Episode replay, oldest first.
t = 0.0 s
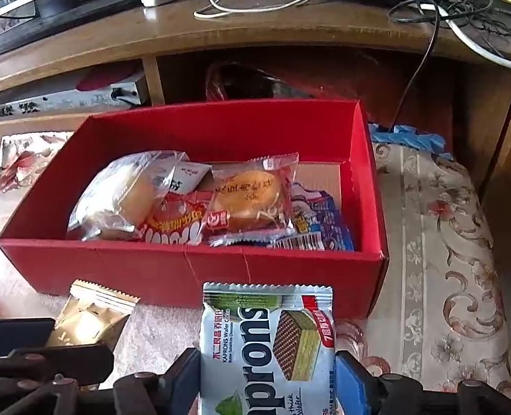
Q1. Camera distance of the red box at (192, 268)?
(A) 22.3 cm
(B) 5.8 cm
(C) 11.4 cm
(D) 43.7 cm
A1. A

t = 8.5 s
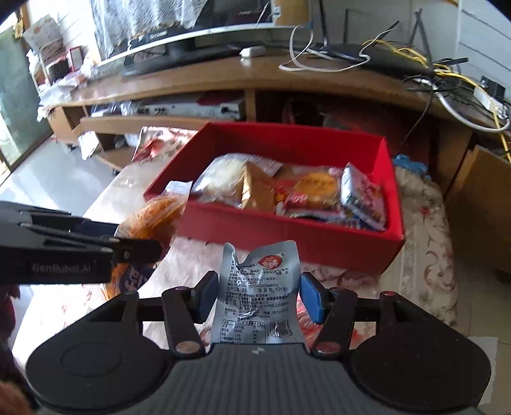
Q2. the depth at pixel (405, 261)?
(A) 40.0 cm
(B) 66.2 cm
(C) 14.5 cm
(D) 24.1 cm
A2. D

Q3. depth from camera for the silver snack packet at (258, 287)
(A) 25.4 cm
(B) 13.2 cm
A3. B

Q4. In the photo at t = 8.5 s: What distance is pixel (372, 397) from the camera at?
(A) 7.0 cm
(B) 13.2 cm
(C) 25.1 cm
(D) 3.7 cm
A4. D

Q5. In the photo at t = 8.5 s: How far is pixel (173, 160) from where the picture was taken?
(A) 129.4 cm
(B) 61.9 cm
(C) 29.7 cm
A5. C

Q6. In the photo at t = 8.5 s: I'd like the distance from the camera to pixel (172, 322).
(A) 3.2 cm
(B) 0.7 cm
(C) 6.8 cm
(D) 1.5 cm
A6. C

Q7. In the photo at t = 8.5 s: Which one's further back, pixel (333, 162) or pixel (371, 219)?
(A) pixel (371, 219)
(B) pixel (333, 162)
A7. B

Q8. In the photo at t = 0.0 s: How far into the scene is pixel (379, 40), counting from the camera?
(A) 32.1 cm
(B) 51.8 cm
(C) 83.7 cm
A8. A

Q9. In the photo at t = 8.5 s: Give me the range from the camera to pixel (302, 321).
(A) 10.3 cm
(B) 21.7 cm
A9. B

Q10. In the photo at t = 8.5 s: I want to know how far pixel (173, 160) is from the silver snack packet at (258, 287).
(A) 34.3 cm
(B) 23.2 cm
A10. B

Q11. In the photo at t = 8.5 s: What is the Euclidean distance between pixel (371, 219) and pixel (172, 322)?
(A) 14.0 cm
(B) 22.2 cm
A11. B

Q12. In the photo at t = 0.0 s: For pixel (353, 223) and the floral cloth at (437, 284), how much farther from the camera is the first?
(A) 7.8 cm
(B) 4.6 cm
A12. B

